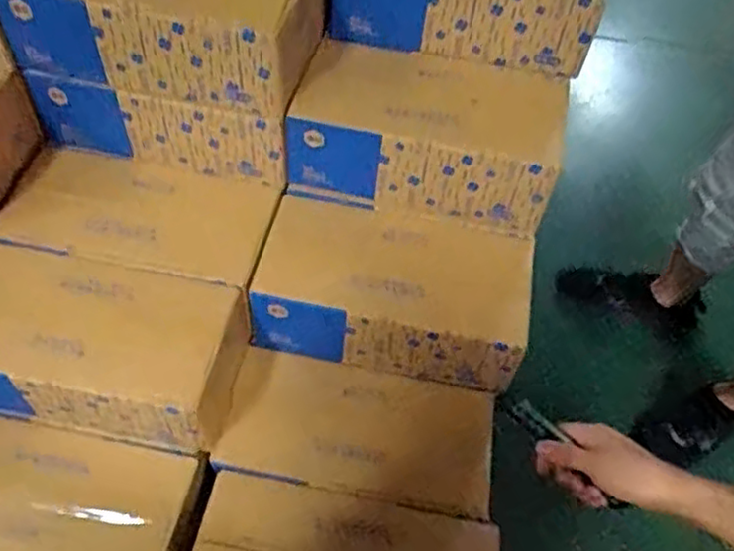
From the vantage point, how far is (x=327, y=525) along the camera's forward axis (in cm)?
76.8

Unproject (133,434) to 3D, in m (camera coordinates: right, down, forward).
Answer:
(-0.272, 0.185, 0.806)

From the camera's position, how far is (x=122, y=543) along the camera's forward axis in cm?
75.9

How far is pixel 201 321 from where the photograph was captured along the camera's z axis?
792 mm

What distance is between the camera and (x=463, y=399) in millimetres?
830

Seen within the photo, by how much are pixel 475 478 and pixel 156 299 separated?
42.0 centimetres

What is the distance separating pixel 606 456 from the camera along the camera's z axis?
26.08 inches

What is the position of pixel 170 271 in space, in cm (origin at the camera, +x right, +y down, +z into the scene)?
(-23.4, -0.5, 82.7)

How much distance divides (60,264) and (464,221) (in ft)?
1.63

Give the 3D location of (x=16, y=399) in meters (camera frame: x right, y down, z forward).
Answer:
(-0.396, 0.140, 0.783)

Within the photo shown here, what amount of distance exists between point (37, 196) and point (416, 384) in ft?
1.73

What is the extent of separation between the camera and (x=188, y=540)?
764 mm

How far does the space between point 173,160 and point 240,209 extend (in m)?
0.10

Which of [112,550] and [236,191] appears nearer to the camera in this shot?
[112,550]

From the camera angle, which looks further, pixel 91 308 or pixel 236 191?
pixel 236 191

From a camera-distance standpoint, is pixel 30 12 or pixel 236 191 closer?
pixel 30 12

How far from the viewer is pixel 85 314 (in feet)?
2.58

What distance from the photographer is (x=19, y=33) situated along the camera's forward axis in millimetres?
772

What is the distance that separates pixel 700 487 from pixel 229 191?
24.67 inches

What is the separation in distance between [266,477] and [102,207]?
0.40m

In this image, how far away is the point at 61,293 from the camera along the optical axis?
80.8 cm
